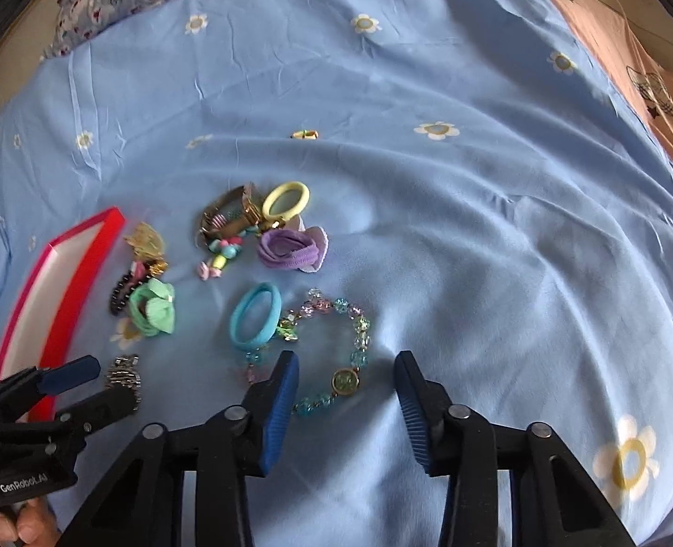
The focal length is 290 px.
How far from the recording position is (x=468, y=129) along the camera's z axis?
25.1 centimetres

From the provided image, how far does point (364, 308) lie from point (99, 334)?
8.87 inches

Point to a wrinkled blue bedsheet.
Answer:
(478, 197)

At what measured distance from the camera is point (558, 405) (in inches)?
3.40

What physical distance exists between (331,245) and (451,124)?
0.21 meters

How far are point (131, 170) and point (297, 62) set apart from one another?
33.8cm

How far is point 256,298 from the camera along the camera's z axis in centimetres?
15.9

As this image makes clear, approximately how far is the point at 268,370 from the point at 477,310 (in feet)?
0.34

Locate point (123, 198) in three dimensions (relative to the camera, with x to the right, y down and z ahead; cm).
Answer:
(-31.2, -11.3, 32.5)

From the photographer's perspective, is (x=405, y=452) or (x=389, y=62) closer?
(x=405, y=452)

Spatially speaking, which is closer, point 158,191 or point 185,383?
point 185,383

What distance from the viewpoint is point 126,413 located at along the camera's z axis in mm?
123

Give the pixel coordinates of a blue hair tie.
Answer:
[254, 316]

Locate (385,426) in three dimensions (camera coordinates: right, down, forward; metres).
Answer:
(0.019, 0.060, 0.101)

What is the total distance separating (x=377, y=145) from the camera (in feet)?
0.82

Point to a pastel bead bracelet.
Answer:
[338,361]

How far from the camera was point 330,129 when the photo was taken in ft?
0.95

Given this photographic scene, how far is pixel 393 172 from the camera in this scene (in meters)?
0.20

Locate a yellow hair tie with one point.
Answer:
[286, 200]

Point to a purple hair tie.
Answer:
(288,249)

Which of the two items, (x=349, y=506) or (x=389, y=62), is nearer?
(x=349, y=506)

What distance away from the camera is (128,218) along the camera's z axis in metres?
0.29
